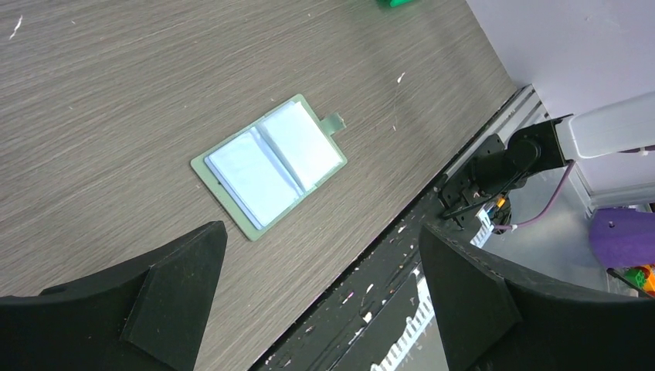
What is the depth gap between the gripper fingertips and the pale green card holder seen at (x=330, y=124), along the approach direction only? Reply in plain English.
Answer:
The approach depth from the fingertips to the pale green card holder is about 0.247 meters.
